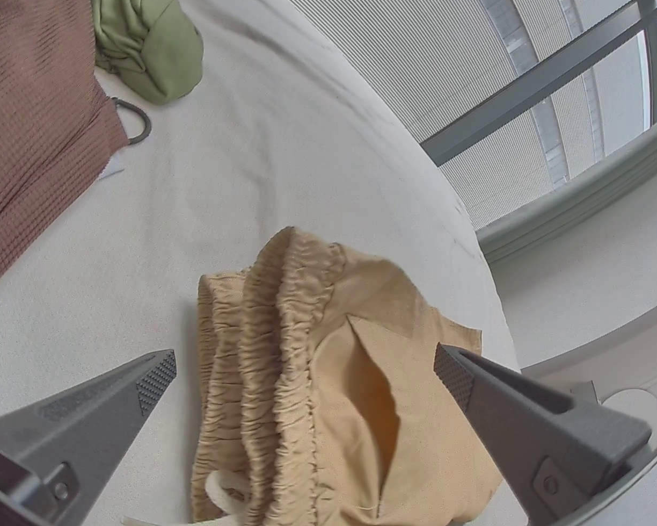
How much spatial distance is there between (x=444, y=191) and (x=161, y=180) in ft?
3.78

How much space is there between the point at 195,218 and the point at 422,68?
1.33 m

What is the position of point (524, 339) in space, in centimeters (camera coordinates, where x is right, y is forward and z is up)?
(132.1, 169.2, -55.8)

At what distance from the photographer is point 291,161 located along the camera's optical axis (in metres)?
0.27

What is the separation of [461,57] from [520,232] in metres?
1.19

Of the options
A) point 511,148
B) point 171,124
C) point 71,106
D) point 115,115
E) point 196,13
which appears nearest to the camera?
point 71,106

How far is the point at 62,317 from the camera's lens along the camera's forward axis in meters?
0.09

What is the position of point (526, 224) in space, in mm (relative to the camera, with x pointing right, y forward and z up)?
(1297, 1613, 205)

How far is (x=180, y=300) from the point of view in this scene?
137 mm

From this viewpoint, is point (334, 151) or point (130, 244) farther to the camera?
point (334, 151)

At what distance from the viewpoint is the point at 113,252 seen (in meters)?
0.12

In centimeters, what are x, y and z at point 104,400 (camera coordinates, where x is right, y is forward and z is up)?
(-4.9, 4.9, -3.4)

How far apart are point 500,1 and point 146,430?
156.1 centimetres

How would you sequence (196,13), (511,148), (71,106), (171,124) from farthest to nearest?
(511,148), (196,13), (171,124), (71,106)

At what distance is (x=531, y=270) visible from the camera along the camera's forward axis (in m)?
1.77

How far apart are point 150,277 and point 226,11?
0.40 metres

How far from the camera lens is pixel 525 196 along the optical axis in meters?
1.58

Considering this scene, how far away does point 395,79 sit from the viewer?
1.09m

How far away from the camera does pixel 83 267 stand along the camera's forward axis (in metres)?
0.10

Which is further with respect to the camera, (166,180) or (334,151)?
(334,151)

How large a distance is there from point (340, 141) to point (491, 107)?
1.28 m

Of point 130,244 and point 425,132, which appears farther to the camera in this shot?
point 425,132

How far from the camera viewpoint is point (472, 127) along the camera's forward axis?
48.64 inches
